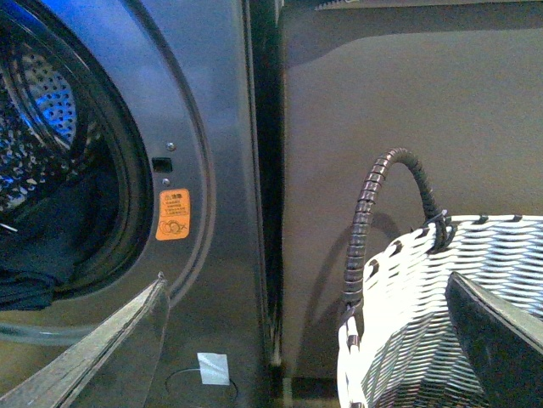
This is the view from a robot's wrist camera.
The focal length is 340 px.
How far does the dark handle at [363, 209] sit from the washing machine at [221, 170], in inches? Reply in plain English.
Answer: Going straight from the washing machine at [221, 170] to the dark handle at [363, 209] covers 6.2 in.
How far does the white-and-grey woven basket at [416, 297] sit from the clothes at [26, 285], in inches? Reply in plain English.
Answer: Going straight from the clothes at [26, 285] to the white-and-grey woven basket at [416, 297] covers 17.5 in.
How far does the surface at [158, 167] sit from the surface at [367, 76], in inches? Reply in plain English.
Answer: Going straight from the surface at [367, 76] to the surface at [158, 167] covers 8.1 in.
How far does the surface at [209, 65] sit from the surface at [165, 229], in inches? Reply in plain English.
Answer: Going straight from the surface at [165, 229] to the surface at [209, 65] covers 6.9 in.
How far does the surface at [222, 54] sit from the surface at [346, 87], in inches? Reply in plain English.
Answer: Going straight from the surface at [346, 87] to the surface at [222, 54] covers 4.3 in.
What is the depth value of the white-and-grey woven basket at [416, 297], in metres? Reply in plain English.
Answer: The camera is separated from the white-and-grey woven basket at [416, 297] by 0.327 m.
